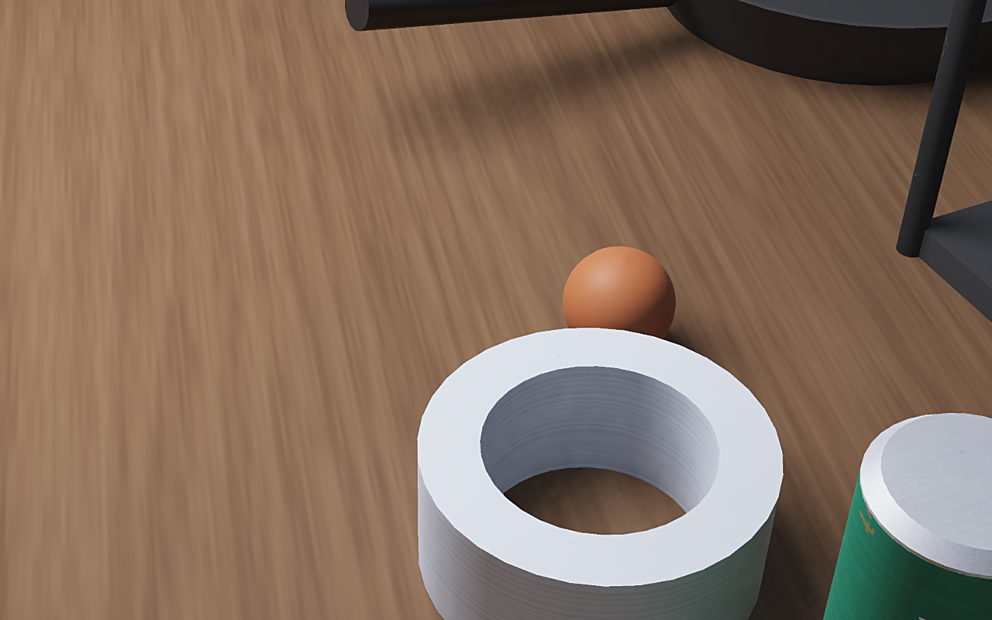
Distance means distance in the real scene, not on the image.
### How far is pixel <831, 616> away from pixel <652, 477>?
About 153 mm, straight-line.

### Find the distance between the ball at <620, 293> and the camera.
Around 573 mm.

### am i right that pixel <439, 16> is further from camera than pixel <501, 369>
yes

### Determine whether pixel <94, 359> is positioned at a distance of less than 410 mm from the camera.
no

